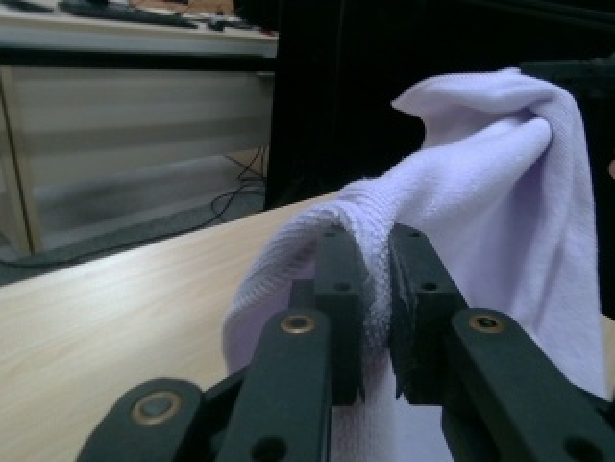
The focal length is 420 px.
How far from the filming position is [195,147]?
70.84 inches

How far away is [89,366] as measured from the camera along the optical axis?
0.353 m

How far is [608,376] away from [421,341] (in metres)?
0.491

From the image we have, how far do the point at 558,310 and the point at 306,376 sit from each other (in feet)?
0.651

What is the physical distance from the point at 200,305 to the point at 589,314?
0.346 meters

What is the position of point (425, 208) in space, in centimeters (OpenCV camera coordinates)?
(4.6, -0.9, 16.1)

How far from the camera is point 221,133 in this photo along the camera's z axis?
187.0 cm

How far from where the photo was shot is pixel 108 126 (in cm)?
148.7

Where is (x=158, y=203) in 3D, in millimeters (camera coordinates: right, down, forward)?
(-667, -125, 1911)

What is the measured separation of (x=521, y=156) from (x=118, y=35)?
1.306 metres

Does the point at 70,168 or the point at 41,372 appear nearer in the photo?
the point at 41,372

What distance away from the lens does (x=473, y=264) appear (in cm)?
21.4

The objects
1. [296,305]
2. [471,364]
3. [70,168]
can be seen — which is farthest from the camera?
[70,168]

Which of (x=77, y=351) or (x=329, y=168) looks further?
(x=329, y=168)

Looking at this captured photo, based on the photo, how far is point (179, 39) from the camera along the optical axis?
4.397 ft

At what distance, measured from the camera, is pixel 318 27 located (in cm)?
133.9

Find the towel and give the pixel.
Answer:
(498, 193)

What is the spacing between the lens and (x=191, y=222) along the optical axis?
1.828m
